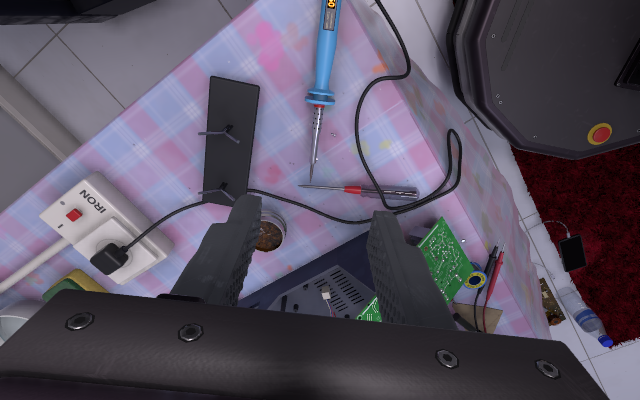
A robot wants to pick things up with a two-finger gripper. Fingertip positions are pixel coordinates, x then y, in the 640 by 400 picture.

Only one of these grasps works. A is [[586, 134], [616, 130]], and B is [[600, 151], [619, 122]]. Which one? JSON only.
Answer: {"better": "A", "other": "slips"}

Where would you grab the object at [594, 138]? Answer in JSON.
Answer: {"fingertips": [[595, 151], [606, 117]]}

